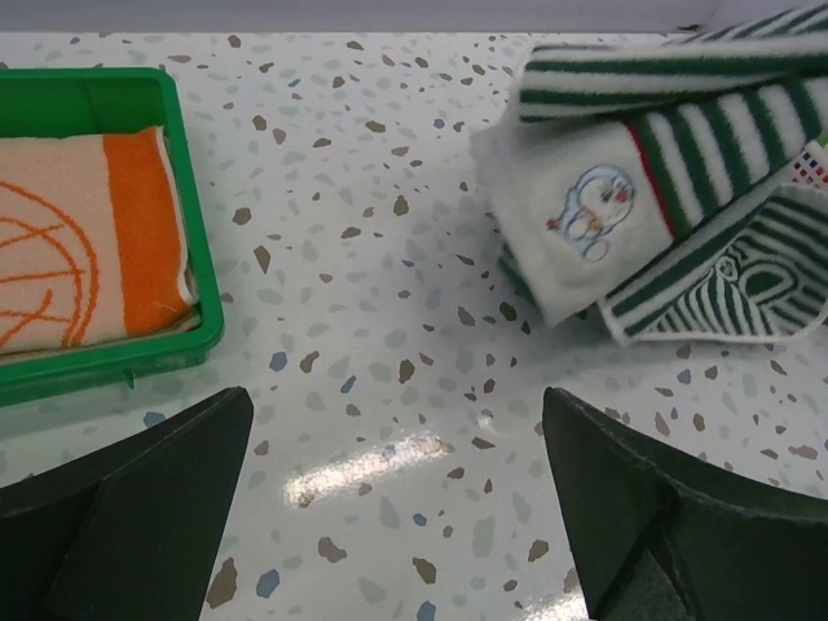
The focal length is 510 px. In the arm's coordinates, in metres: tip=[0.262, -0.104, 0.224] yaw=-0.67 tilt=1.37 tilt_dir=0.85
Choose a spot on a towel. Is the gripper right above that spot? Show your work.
Towel: at (628, 152)
Going straight down, the gripper lands at: (334, 512)
Error right in the image ~ 0.148 m
Error up in the image ~ 0.186 m
Image right, in the arm's axes = (cos(yaw), sin(yaw)) = (cos(-0.67), sin(-0.67)) = (0.784, -0.621)
Image up, in the arm's axes = (-sin(yaw), cos(yaw)) = (0.621, 0.784)
Move = error right * image right + error up * image up = 0.148 * (0.784, -0.621) + 0.186 * (0.621, 0.784) = (0.232, 0.054) m
Goal = tip + move = (0.262, -0.104) + (0.232, 0.054) = (0.494, -0.050) m
Length of the move = sqrt(0.232**2 + 0.054**2) = 0.238 m
Lined up (within 0.02 m)? 0.238 >= 0.02, so no
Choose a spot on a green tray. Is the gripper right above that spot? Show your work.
Green tray: at (47, 102)
Going straight down, the gripper lands at: (334, 512)
Error right in the image ~ -0.242 m
Error up in the image ~ 0.275 m
Image right, in the arm's axes = (cos(yaw), sin(yaw)) = (cos(-0.67), sin(-0.67)) = (0.784, -0.621)
Image up, in the arm's axes = (-sin(yaw), cos(yaw)) = (0.621, 0.784)
Move = error right * image right + error up * image up = -0.242 * (0.784, -0.621) + 0.275 * (0.621, 0.784) = (-0.019, 0.366) m
Goal = tip + move = (0.262, -0.104) + (-0.019, 0.366) = (0.243, 0.262) m
Length of the move = sqrt((-0.019)**2 + 0.366**2) = 0.366 m
Lined up (within 0.02 m)? 0.366 >= 0.02, so no
